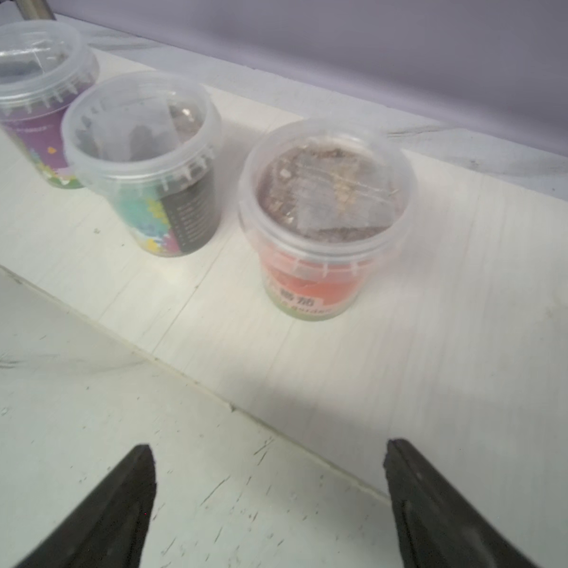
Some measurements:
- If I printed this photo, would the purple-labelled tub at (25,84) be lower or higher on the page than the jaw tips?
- Higher
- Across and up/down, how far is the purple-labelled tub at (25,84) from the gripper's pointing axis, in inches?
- Left 5 in and up 4 in
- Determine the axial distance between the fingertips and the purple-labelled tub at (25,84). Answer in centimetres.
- 11 cm
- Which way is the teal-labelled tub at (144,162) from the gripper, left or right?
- Left
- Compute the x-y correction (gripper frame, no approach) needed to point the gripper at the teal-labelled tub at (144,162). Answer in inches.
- Left 2 in and up 3 in
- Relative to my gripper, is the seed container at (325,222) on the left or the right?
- Right
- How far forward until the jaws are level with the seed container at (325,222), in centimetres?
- 5 cm
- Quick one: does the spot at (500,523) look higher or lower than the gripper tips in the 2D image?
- Lower
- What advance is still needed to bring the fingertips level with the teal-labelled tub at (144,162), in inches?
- 3 in
